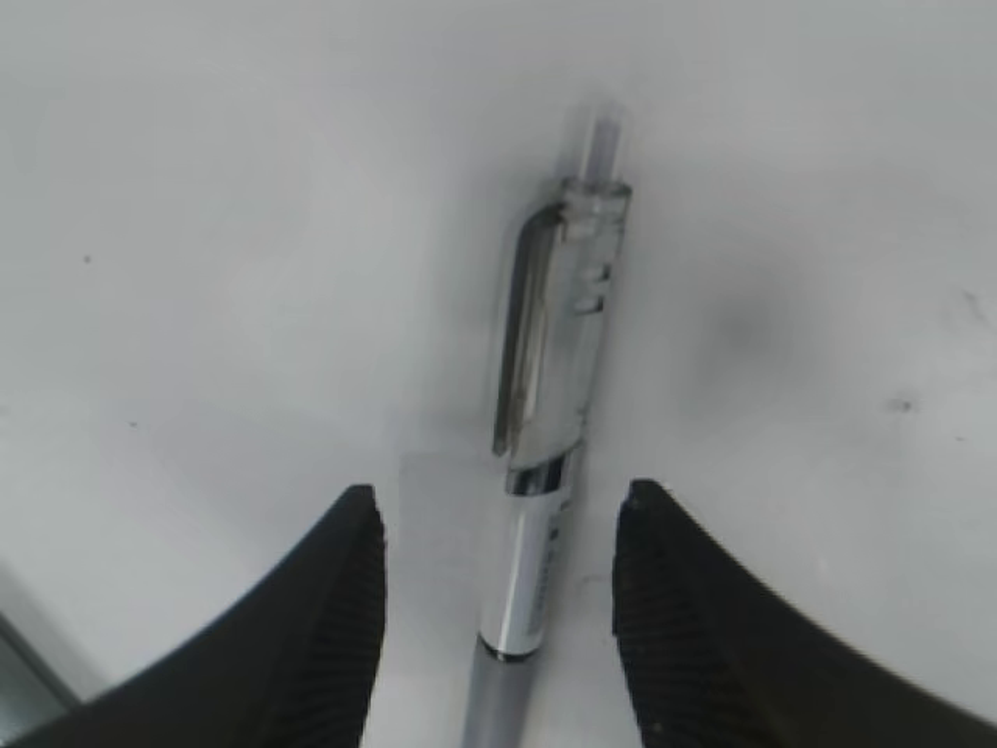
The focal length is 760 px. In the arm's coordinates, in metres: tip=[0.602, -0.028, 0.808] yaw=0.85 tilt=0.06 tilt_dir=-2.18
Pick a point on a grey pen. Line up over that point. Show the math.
Grey pen: at (549, 468)
Going straight down, the gripper lands at: (496, 471)
Offset right in the image ≈ 0.008 m
Offset up in the image ≈ 0.003 m
Image right, in the arm's axes = (cos(yaw), sin(yaw)) = (cos(0.85), sin(0.85)) = (0.660, 0.751)
Image up, in the arm's axes = (-sin(yaw), cos(yaw)) = (-0.751, 0.660)
Move = offset right × image right + offset up × image up = 0.008 × (0.660, 0.751) + 0.003 × (-0.751, 0.660) = (0.003, 0.008) m
Target = tip + move = (0.602, -0.028) + (0.003, 0.008) = (0.605, -0.020) m
Length of the move = √(0.003² + 0.008²) = 0.009 m
Lined up already (within 0.02 m)? 0.009 < 0.02, so yes
